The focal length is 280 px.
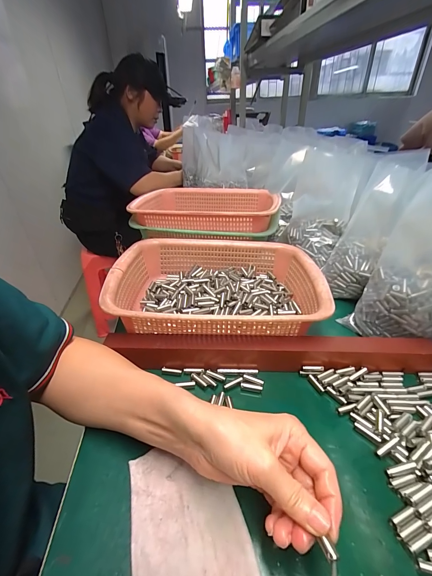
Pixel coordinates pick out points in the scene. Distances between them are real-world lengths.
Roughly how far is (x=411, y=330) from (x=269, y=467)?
27.2cm

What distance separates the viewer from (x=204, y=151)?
2.348ft

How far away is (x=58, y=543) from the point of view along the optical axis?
0.668 feet

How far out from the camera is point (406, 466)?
0.242 meters

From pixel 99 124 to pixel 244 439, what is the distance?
4.060ft

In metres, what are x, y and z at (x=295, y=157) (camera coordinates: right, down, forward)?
(0.189, -0.310, 0.653)

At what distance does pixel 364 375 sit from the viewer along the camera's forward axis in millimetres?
321

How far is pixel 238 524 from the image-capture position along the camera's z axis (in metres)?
0.214

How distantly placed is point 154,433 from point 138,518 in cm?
6.1

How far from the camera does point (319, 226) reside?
1.686ft

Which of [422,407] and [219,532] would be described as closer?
[219,532]

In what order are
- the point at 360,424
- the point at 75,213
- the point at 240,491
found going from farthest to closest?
the point at 75,213 → the point at 360,424 → the point at 240,491

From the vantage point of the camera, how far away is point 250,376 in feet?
1.082

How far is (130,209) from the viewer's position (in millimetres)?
511

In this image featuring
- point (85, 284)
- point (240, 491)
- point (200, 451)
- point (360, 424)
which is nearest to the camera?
point (200, 451)

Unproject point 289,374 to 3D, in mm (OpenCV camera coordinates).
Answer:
(91, 107, 341)

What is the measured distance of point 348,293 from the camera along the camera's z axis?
18.04 inches

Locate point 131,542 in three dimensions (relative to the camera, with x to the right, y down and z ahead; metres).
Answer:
(-0.062, 0.187, 0.203)

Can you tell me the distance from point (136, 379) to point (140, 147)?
1.125m

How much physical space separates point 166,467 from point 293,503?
12.0cm

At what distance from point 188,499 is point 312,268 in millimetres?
328

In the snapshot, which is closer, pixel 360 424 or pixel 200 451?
pixel 200 451

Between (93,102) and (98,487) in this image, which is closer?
(98,487)
